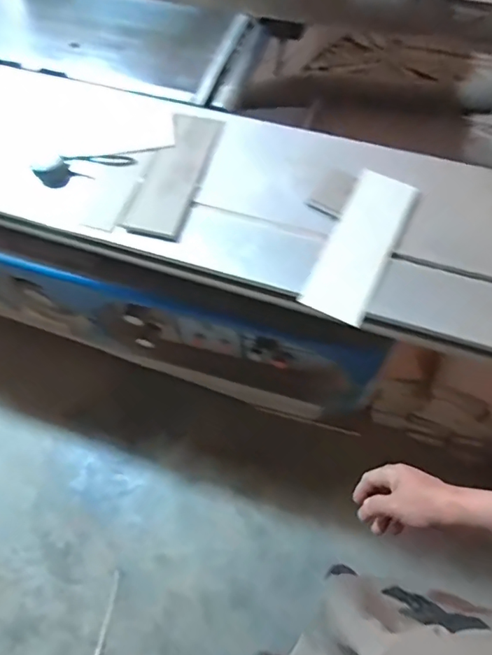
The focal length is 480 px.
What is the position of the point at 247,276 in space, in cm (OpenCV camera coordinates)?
(0.2, -8.4, 79.3)

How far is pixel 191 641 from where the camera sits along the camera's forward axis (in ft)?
4.305

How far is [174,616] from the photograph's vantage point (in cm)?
133.1

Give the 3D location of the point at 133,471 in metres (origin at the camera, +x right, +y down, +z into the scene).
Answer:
(-0.356, 0.455, 1.516)

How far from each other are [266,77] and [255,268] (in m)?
1.591

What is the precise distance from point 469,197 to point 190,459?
1143 mm

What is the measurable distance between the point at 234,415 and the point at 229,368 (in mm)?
437

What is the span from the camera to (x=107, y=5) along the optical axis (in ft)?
3.879

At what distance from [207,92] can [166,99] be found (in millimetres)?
88

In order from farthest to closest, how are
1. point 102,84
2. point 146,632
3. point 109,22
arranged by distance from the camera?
point 146,632 → point 109,22 → point 102,84

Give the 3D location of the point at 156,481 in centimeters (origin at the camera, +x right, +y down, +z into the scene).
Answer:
(-28.2, 48.5, 151.4)

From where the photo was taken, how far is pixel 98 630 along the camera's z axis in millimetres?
1326

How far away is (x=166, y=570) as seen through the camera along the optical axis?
1370 mm

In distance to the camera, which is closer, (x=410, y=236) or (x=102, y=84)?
(x=410, y=236)

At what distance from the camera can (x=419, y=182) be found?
853 mm

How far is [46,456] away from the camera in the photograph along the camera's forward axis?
155.3 centimetres

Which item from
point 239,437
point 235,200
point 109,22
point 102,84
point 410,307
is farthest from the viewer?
point 239,437

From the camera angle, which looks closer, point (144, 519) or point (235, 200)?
point (235, 200)

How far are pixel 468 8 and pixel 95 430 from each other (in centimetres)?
147.9

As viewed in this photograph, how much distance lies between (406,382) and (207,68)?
0.850m

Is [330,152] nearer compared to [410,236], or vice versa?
[410,236]

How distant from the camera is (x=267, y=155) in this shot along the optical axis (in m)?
0.909

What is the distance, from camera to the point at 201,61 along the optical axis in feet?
3.454
